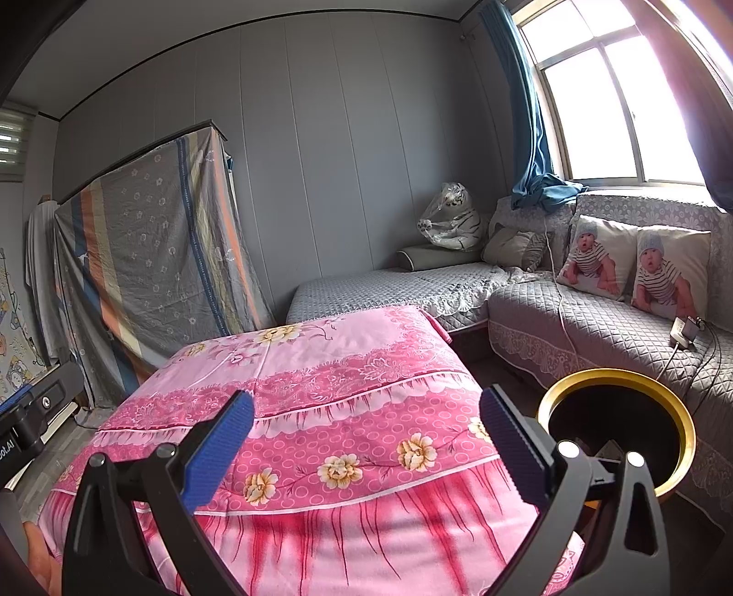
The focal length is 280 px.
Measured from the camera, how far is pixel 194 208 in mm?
1288

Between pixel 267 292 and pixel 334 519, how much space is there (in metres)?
1.983

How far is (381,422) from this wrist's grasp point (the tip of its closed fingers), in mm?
218

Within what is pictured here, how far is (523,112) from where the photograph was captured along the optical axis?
132.3cm

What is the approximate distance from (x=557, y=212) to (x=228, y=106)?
8.039 feet

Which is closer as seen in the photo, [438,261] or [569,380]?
[569,380]

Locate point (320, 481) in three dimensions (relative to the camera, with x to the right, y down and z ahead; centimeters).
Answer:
(-4.7, 17.3, 24.9)

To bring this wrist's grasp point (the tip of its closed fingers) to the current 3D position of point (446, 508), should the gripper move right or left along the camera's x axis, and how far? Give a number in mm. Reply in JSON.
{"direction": "right", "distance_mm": 66}

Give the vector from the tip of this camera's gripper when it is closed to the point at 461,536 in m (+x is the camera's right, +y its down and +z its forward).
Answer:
(0.073, 0.137, 0.028)

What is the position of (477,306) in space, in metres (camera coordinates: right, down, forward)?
(0.510, -0.026, 1.230)

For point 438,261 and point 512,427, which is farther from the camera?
point 438,261

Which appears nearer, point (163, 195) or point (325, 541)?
point (325, 541)

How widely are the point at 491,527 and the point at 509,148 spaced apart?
2674 millimetres

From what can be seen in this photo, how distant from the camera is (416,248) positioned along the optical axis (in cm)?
193.7

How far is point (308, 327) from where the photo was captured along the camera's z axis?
27.93 inches

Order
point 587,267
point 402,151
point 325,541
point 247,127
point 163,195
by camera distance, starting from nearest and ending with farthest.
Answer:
1. point 325,541
2. point 587,267
3. point 163,195
4. point 247,127
5. point 402,151

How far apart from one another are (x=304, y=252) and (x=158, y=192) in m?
1.135

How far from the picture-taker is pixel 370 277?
1892mm

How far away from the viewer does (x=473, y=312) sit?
48.41 inches

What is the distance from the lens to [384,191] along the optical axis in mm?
1998

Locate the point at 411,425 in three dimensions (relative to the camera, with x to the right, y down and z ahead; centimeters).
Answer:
(5.2, 13.0, 30.6)

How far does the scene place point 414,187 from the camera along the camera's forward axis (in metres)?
2.033

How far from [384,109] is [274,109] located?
85.7cm

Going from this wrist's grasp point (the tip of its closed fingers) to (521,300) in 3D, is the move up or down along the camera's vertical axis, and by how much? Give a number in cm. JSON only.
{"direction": "up", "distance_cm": 8.7}

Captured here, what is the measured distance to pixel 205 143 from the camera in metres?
1.193

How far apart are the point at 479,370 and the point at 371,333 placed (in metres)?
0.961

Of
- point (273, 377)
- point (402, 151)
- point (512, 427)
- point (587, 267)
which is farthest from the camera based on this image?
point (402, 151)
